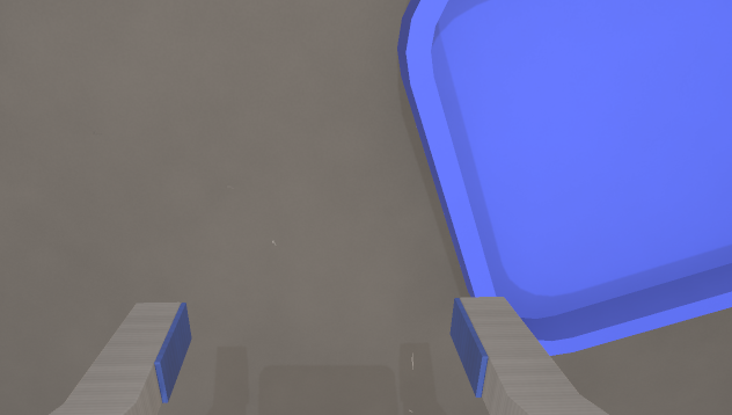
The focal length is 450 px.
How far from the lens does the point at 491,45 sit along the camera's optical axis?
0.156 metres

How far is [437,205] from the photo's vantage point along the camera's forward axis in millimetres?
181

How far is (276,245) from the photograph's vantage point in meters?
0.181

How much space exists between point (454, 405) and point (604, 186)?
4.78 inches

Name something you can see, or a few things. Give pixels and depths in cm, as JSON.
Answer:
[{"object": "tray", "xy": [619, 118], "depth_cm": 17.0}]

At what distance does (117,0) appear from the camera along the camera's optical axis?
140mm

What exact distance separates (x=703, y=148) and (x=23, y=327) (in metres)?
0.283

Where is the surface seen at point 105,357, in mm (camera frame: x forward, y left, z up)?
(78, 47, -27)

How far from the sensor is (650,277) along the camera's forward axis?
20.0 cm

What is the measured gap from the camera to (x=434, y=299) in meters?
0.199

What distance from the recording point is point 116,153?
16.0 centimetres

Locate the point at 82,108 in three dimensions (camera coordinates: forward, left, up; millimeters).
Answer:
(152, 102, 36)

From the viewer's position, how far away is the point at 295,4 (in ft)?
0.481

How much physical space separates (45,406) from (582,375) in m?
0.255

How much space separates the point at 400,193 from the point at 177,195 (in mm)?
86
